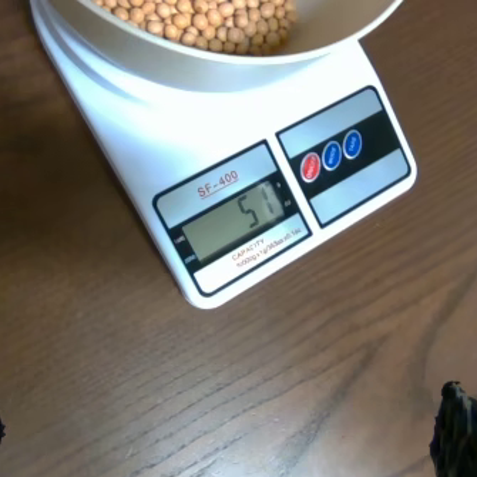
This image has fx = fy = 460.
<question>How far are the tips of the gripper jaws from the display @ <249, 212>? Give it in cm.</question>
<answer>14.7</answer>
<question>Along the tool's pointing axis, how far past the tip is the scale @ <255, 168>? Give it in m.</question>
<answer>0.157</answer>
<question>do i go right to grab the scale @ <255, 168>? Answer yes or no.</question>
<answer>Yes</answer>
